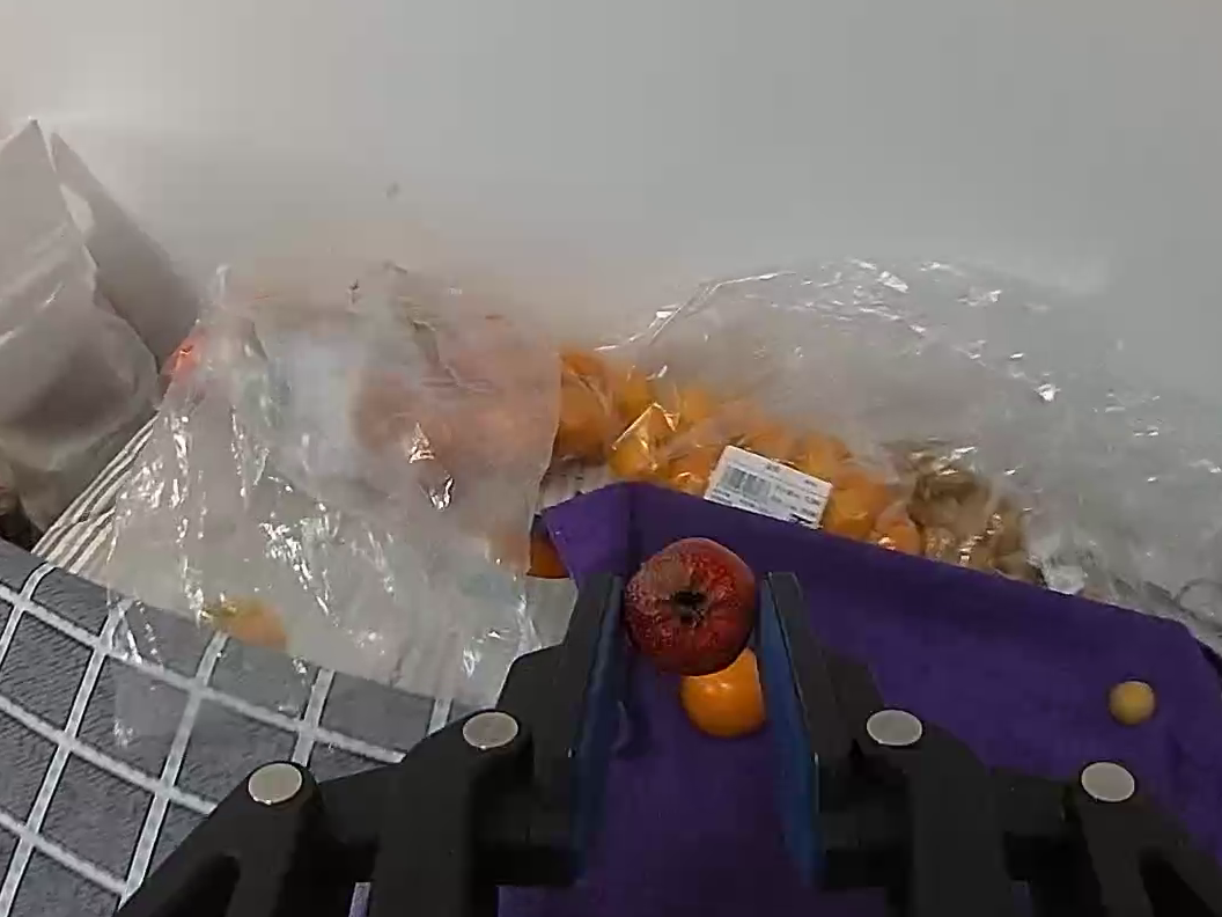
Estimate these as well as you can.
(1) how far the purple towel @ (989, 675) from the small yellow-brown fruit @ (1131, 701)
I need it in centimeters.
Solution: Around 8.1 centimeters, point to point.
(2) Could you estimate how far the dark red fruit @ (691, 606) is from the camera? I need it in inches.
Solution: The camera is 4.3 inches from the dark red fruit @ (691, 606).
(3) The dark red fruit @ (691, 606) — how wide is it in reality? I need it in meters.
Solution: Just about 0.022 meters.
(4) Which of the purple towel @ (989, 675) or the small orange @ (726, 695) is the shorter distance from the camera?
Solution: The small orange is closer to the camera.
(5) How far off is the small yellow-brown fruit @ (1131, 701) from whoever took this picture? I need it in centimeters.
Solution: That's 28.4 centimeters.
